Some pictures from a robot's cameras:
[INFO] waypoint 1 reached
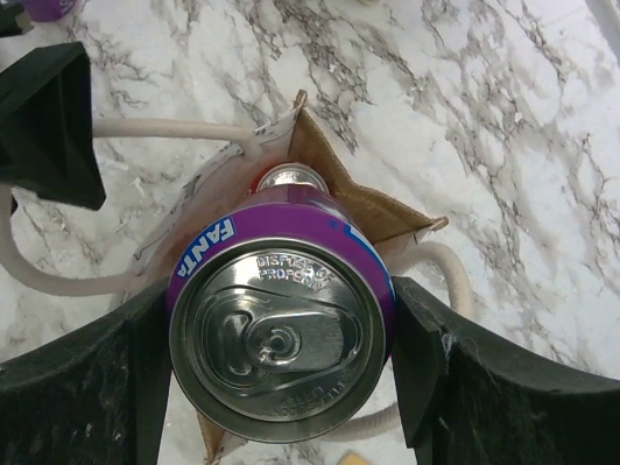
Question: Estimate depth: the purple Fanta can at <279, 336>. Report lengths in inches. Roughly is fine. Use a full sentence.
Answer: The purple Fanta can at <279, 336> appears at a camera distance of 4 inches.

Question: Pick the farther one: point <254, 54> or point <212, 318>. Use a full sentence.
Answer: Between point <254, 54> and point <212, 318>, the more distant from the lens is point <254, 54>.

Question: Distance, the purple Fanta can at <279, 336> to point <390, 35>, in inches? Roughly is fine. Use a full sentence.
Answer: Between the purple Fanta can at <279, 336> and point <390, 35>, the distance is 17 inches.

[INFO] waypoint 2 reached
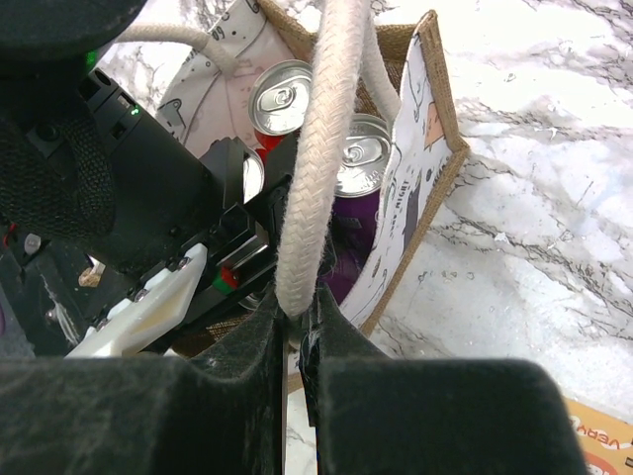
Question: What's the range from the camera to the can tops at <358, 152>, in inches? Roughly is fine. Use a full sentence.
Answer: The depth at the can tops at <358, 152> is 9 inches.

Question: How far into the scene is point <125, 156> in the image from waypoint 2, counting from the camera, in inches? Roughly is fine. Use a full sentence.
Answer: Point <125, 156> in the image from waypoint 2 lies at roughly 5 inches from the camera.

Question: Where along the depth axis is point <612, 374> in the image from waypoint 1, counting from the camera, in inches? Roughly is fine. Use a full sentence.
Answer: The range from the camera to point <612, 374> in the image from waypoint 1 is 19 inches.

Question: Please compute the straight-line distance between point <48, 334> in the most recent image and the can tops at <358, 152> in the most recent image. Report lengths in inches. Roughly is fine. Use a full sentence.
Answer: Point <48, 334> in the most recent image and the can tops at <358, 152> in the most recent image are 17 inches apart.

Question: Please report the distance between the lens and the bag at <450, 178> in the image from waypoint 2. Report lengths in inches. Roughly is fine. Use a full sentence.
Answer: From the lens, the bag at <450, 178> in the image from waypoint 2 is about 12 inches away.

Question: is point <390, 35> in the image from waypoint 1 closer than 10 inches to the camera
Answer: nope

